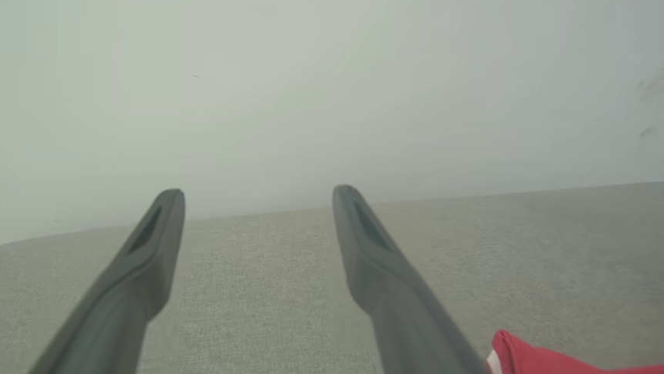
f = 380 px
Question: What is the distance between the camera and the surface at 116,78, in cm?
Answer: ~52.5 centimetres.

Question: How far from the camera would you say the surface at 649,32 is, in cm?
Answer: ~71.0 centimetres.

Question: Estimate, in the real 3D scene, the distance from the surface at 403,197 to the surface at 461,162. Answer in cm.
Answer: ~12.2 centimetres.

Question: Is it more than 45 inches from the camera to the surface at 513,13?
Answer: Nope.

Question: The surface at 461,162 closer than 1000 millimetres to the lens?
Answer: Yep.

